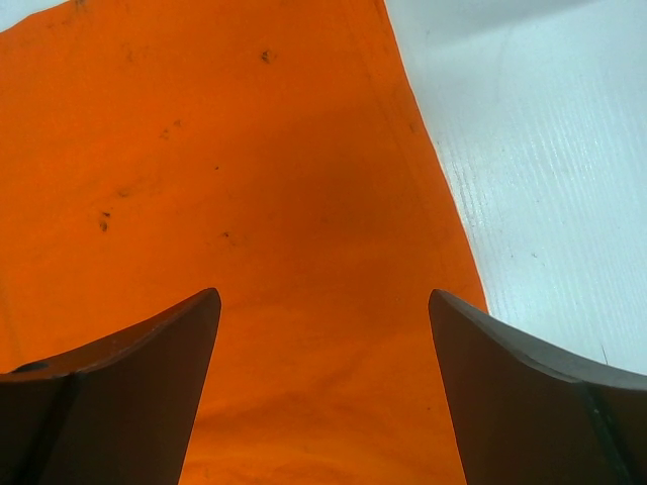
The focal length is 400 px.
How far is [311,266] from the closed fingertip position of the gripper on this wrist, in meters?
0.125

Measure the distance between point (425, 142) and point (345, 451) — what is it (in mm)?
230

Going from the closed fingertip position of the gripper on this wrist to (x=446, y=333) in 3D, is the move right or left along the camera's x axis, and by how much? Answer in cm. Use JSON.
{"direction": "right", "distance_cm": 4.2}

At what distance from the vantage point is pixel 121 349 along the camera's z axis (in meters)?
0.086

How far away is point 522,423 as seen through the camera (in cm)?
8.0

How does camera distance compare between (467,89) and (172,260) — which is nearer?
(467,89)

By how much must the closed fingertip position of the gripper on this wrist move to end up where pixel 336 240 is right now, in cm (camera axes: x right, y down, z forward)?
(0.9, -2.2, 11.9)

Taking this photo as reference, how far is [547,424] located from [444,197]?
0.199 meters

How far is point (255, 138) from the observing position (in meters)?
0.263

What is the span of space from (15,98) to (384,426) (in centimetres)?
35.8

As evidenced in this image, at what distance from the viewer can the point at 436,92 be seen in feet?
0.808

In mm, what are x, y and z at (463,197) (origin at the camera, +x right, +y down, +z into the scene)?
(90, -33, 255)

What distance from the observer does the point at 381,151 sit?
0.255m

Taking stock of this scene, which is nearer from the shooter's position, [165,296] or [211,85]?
[211,85]

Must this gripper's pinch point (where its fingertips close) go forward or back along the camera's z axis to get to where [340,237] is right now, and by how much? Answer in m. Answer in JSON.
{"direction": "forward", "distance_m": 0.118}

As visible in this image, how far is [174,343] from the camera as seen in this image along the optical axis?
0.347 ft

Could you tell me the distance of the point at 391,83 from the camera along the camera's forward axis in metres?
0.248

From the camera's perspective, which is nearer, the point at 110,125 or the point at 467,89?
the point at 467,89

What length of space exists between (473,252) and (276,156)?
14.5 cm

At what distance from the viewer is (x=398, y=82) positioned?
0.248 meters

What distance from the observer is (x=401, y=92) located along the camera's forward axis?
0.815 ft

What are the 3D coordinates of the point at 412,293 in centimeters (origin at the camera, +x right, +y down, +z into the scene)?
(6.0, 3.1, 26.8)

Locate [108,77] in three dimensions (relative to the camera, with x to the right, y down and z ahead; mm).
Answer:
(-149, -118, 269)

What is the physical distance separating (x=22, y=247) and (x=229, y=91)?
0.203m

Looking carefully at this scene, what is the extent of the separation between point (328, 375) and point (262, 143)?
170 mm
